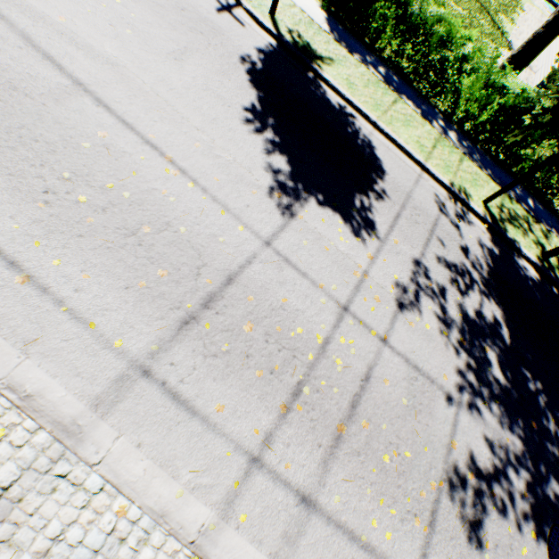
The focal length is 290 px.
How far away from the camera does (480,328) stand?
6167mm

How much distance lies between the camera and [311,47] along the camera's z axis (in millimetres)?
8014

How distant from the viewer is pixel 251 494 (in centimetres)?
346

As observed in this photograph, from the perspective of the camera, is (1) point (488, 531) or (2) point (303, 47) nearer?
(1) point (488, 531)

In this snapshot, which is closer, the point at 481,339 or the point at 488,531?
the point at 488,531

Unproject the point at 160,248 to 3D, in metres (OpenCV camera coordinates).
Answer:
(-1.77, -0.46, 4.23)

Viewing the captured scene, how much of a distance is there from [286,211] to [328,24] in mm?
7828

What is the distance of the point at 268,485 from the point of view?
356 centimetres

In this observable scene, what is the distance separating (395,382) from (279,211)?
3.64 m

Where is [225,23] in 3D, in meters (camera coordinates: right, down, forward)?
(-1.36, -6.43, 7.12)

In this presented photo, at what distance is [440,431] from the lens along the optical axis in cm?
478

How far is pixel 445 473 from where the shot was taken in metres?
4.52

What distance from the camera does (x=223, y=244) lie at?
464 cm

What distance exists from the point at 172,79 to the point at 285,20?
15.7ft

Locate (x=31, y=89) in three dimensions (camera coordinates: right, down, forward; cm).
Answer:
(-389, -299, 448)

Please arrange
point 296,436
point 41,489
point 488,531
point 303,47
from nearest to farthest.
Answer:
1. point 41,489
2. point 296,436
3. point 488,531
4. point 303,47

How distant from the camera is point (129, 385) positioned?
3423mm

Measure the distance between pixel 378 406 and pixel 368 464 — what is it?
2.69 feet

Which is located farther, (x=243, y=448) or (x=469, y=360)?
(x=469, y=360)

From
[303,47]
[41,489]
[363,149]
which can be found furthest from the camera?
[303,47]

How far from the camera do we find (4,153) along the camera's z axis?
3.94 m

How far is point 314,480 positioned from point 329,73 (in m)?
9.31

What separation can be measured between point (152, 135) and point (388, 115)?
6.57 metres
